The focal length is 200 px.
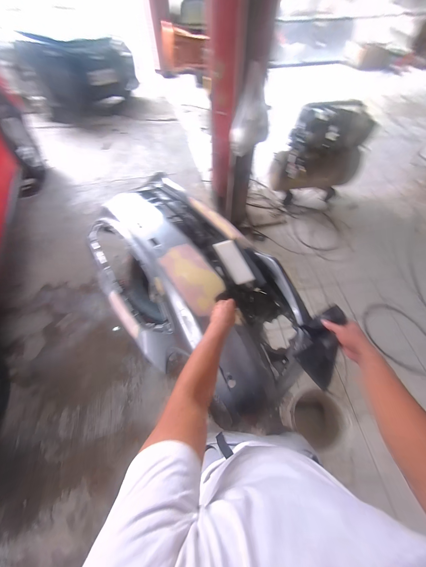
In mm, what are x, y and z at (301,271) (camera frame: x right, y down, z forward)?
(841, -113, 1873)

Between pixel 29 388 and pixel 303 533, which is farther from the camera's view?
pixel 29 388

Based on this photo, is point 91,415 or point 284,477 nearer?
point 284,477

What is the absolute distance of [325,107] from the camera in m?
1.83

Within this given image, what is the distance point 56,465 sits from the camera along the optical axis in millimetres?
1243

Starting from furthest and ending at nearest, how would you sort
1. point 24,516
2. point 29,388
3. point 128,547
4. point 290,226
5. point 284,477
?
point 290,226 → point 29,388 → point 24,516 → point 284,477 → point 128,547

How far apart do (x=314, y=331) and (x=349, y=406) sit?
51.49 inches

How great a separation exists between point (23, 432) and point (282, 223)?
2.84 m

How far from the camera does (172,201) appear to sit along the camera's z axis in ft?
3.38

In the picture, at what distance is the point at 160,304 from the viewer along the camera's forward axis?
72.2 centimetres

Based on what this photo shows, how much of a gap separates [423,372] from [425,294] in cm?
94.9

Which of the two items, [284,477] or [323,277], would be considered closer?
[284,477]

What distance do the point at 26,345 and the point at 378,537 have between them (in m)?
2.14

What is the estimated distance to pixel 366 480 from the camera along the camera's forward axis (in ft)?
3.67

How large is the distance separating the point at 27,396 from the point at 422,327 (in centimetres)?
324.4

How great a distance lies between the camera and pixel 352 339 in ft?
1.64

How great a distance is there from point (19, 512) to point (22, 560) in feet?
0.76

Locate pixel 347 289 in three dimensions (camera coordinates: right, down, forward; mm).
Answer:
(1275, 56, 1872)

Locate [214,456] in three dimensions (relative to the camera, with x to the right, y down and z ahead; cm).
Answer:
(0.3, 47.5, 54.2)

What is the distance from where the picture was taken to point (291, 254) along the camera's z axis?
6.269ft

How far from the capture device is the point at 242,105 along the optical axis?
117.0 centimetres

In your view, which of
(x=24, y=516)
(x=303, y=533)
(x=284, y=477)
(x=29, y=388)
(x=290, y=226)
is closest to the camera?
(x=303, y=533)

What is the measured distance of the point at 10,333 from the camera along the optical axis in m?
1.57
